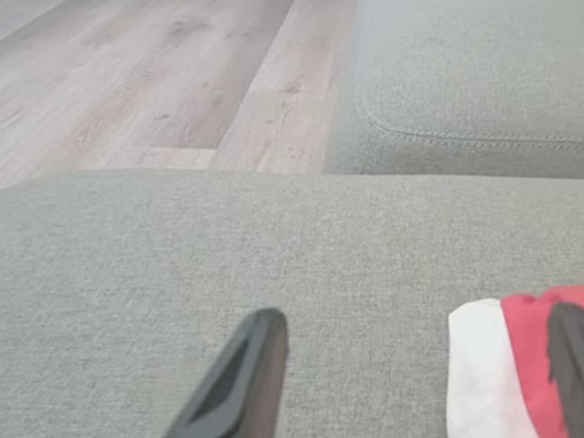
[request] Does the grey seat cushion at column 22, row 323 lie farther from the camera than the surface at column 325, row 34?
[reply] no
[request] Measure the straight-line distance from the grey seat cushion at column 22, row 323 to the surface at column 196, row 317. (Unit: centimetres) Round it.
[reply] about 8 centimetres
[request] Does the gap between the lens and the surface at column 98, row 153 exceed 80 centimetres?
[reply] yes
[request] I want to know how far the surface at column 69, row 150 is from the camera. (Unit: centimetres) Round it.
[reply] about 136 centimetres
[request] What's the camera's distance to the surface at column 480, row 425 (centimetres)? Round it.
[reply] about 21 centimetres
